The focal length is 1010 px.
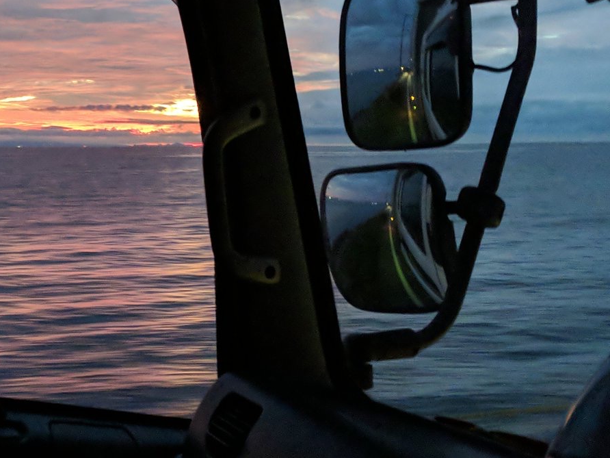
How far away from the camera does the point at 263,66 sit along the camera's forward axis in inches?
78.5

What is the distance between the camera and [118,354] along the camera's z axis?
6.73 metres

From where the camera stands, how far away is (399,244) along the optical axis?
176 cm

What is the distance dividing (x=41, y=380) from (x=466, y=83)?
486cm

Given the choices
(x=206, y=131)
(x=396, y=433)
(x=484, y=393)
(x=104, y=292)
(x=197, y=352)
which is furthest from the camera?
(x=104, y=292)

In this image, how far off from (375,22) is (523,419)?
244 centimetres

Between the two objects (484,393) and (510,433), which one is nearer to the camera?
(510,433)

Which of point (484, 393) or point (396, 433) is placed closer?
point (396, 433)

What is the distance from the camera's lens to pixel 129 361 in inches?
255

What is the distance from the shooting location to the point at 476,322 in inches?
268

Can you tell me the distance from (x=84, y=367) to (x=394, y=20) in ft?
17.0

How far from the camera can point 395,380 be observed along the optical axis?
2.87m

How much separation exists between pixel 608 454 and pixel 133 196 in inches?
1092

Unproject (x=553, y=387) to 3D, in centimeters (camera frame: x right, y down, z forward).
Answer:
(113, 73, 480)

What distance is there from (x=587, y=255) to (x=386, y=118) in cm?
1188

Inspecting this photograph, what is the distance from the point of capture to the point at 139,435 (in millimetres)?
2358

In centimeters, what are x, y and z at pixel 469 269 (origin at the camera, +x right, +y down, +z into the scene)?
(27, 7, 175)

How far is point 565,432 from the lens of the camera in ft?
4.24

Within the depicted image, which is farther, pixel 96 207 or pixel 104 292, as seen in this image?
pixel 96 207

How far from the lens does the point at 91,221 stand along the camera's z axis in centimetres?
1856

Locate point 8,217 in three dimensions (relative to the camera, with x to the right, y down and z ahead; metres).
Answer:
(-6.01, -0.24, 19.91)

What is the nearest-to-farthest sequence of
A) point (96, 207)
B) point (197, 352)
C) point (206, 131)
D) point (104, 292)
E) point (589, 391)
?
point (589, 391) < point (206, 131) < point (197, 352) < point (104, 292) < point (96, 207)

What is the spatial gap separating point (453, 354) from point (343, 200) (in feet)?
11.9
